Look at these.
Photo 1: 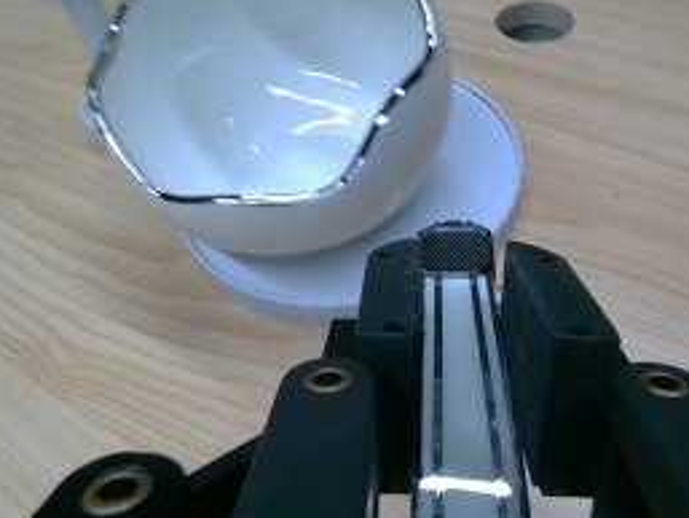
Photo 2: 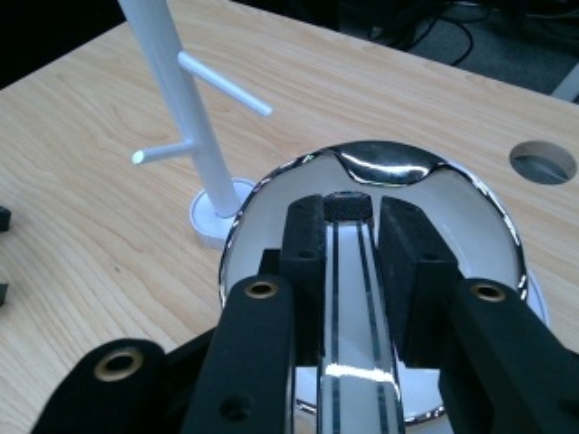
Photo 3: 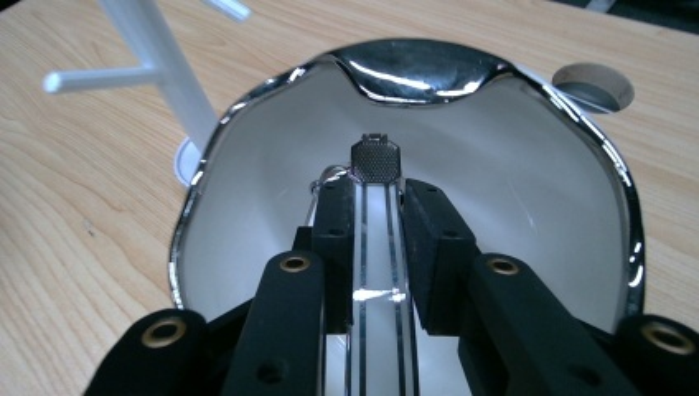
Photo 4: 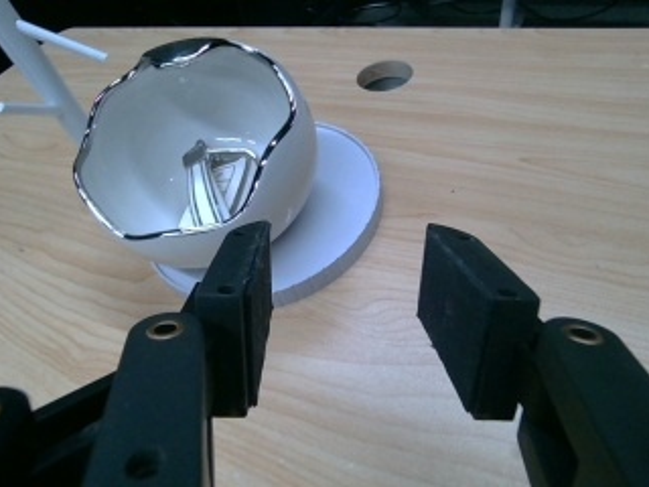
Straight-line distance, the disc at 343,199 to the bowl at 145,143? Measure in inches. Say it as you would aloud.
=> five inches
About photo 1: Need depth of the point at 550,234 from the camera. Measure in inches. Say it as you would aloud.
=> ten inches
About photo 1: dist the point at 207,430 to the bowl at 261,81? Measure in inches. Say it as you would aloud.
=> six inches
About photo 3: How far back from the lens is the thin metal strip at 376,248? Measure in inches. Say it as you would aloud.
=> four inches
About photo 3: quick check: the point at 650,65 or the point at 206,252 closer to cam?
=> the point at 206,252
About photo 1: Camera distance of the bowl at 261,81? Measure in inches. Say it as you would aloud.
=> eleven inches
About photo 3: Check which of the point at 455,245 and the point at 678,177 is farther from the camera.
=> the point at 678,177
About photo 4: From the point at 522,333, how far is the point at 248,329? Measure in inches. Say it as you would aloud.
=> two inches
